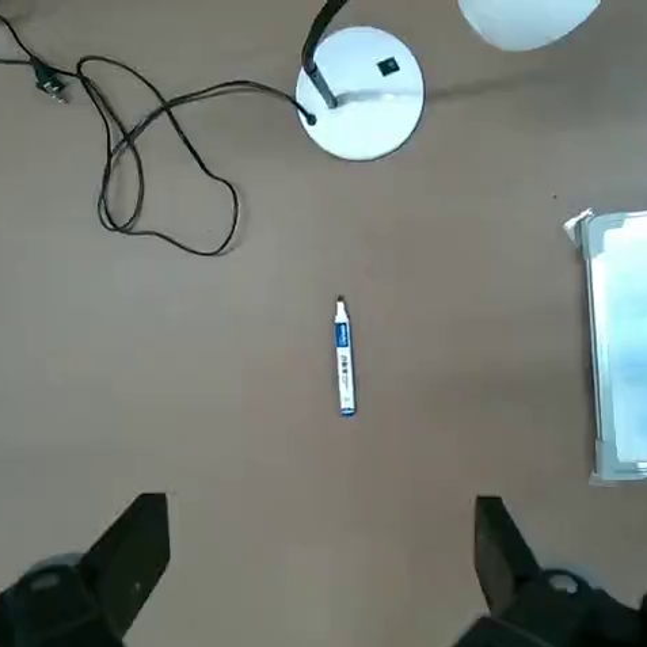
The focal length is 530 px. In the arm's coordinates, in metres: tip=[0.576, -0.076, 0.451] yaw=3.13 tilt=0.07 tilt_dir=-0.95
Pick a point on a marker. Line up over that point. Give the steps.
Marker: pixel (345, 356)
Where the gripper would land: (367, 348)
Error right in the image ≈ -0.025 m
Error up in the image ≈ -0.007 m
Image right, in the arm's axes = (cos(yaw), sin(yaw)) = (cos(3.13), sin(3.13)) = (-1.000, 0.012)
Image up, in the arm's axes = (-sin(yaw), cos(yaw)) = (-0.012, -1.000)
Move = error right · image right + error up · image up = -0.025 · (-1.000, 0.012) + (-0.007) · (-0.012, -1.000) = (0.025, 0.007) m
New position = tip + move = (0.576, -0.076) + (0.025, 0.007) = (0.601, -0.069) m
Distance to move = √(0.025² + 0.007²) = 0.026 m
Lined up before moving (within 0.02 m)? 0.026 ≥ 0.02, so no
